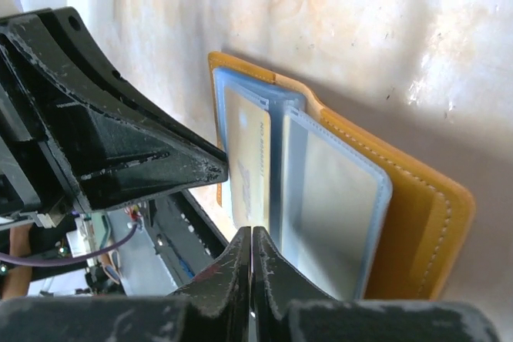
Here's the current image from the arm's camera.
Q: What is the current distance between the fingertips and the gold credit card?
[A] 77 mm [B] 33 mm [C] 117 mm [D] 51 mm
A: D
